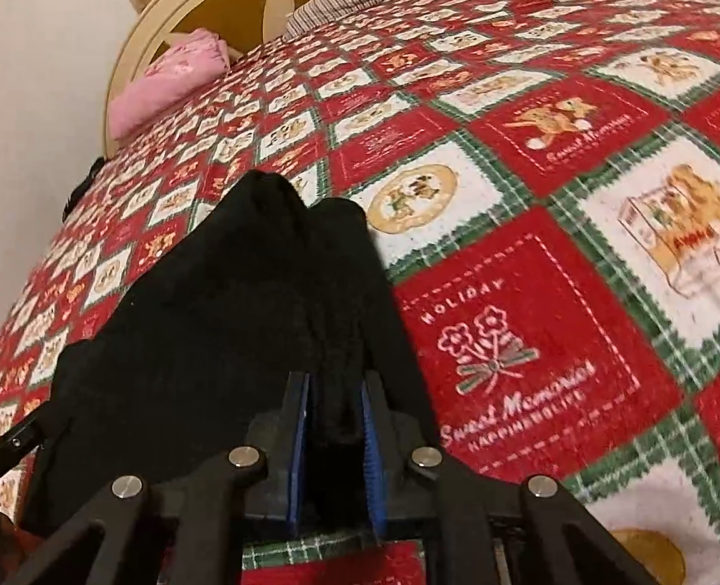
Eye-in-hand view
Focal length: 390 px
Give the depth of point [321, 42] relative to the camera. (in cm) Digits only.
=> 86.1
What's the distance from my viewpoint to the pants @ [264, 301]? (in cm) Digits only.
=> 16.8
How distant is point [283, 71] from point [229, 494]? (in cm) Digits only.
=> 88.5
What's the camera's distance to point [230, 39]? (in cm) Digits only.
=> 138.9
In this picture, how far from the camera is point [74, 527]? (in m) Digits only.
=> 0.047
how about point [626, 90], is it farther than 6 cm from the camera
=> yes
